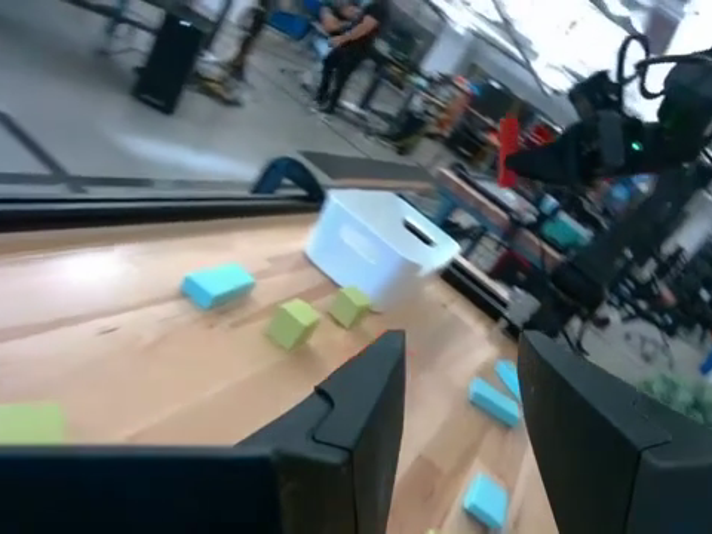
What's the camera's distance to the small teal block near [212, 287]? 0.386 metres
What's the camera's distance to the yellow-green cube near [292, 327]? 0.396 metres
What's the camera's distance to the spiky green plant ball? 0.573 metres
